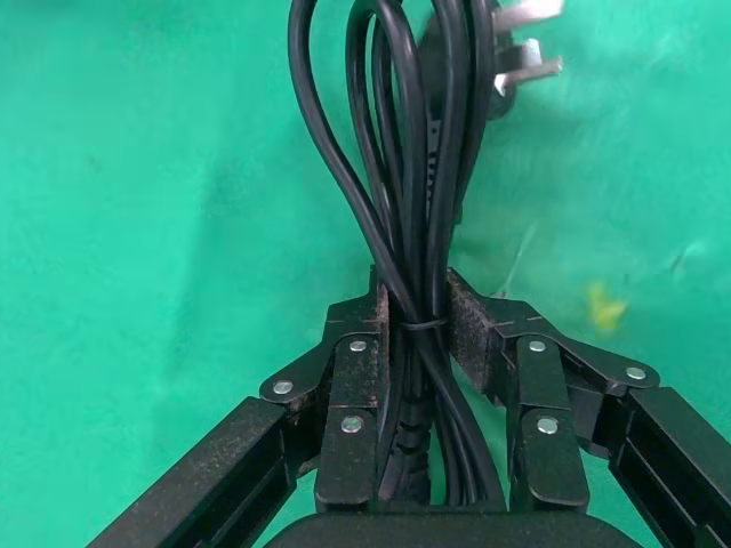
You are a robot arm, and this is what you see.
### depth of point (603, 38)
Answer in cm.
That's 15.3 cm.

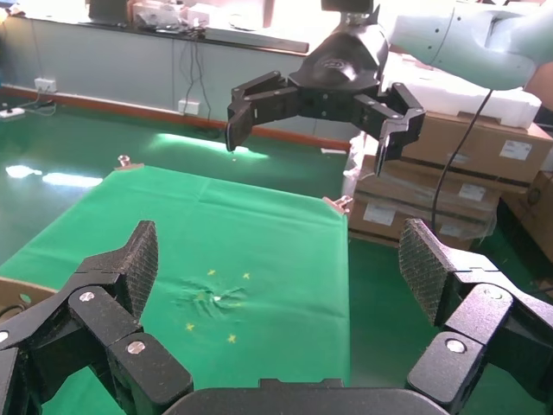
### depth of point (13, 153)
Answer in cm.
That's 234.4 cm.

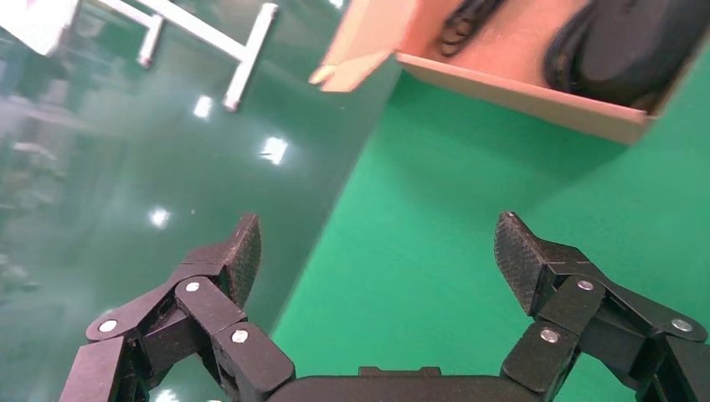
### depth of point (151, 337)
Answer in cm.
That's 9.4 cm.

